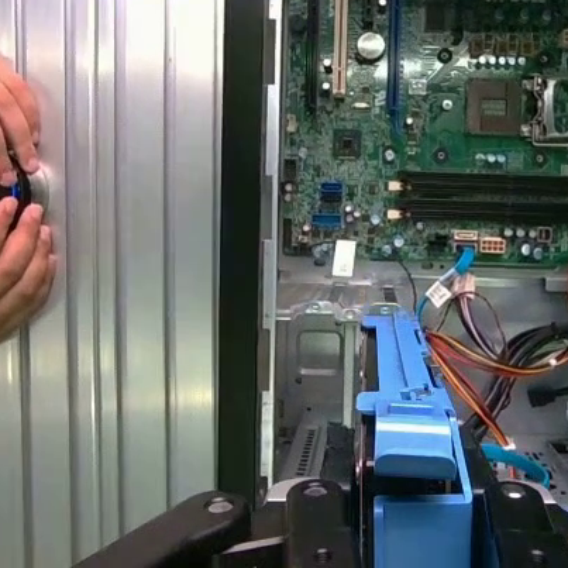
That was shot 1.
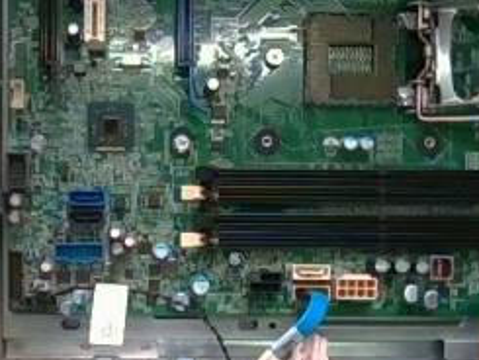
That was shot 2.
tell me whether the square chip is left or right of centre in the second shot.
right

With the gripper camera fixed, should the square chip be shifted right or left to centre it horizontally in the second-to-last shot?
left

